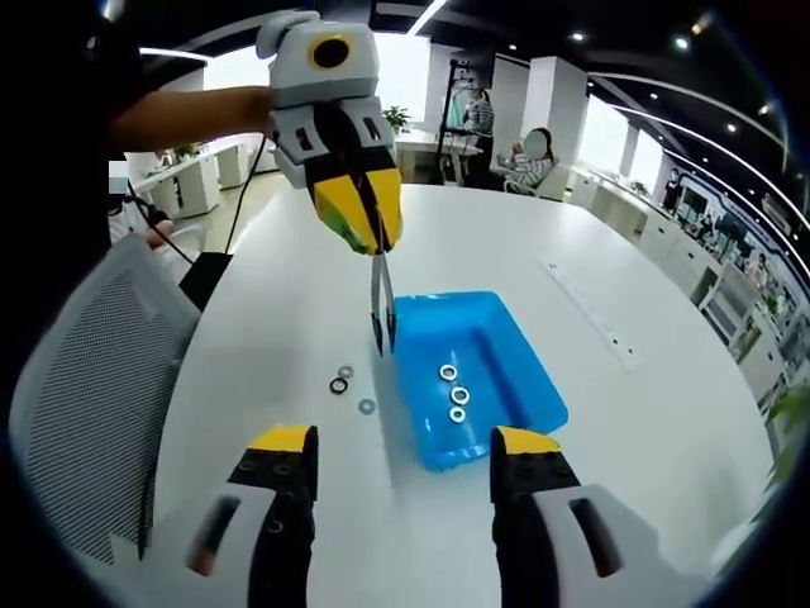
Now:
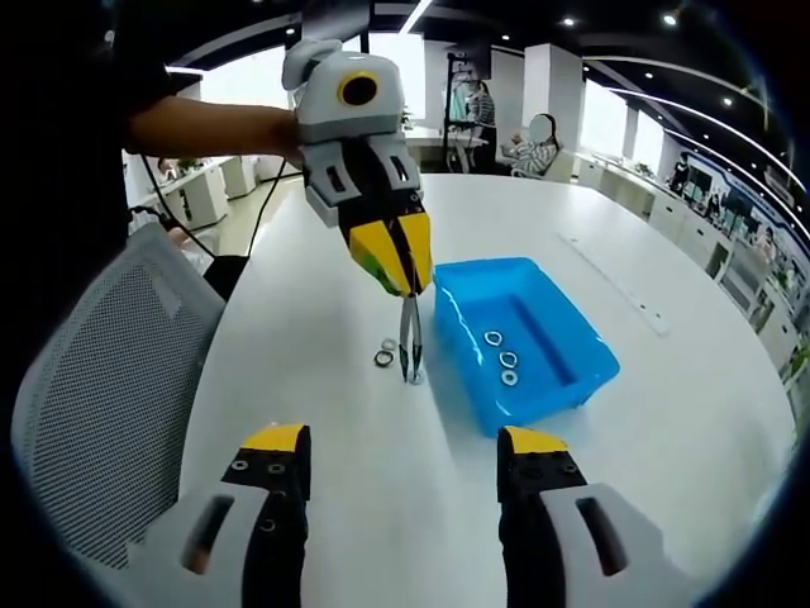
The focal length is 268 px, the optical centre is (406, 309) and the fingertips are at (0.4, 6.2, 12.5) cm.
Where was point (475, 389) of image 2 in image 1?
[421, 424]
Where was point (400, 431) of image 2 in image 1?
[348, 458]
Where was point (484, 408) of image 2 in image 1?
[425, 446]
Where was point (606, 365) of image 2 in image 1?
[556, 412]
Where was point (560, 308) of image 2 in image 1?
[518, 348]
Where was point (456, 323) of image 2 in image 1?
[413, 355]
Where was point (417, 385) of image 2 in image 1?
[367, 415]
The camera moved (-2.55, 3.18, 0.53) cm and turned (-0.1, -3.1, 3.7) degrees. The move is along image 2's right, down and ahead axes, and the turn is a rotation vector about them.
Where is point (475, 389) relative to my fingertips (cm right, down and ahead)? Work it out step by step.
In image 1: (421, 424)
Lens distortion: too large to triangulate
Estimated depth ≈ 19.6 cm
Right of the camera ≈ 5.3 cm
Down from the camera ≈ 6.2 cm
Offset = (right, down, depth) - fingertips = (5.3, 6.2, 19.6) - (0.4, 6.2, 12.5) = (4.9, 0.0, 7.1) cm
Between the fingers? no
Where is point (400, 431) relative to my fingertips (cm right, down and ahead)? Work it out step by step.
In image 1: (348, 458)
Lens distortion: too large to triangulate
Estimated depth ≈ 19.1 cm
Right of the camera ≈ -0.4 cm
Down from the camera ≈ 9.3 cm
Offset = (right, down, depth) - fingertips = (-0.4, 9.3, 19.1) - (0.4, 6.2, 12.5) = (-0.8, 3.1, 6.6) cm
Between the fingers? no
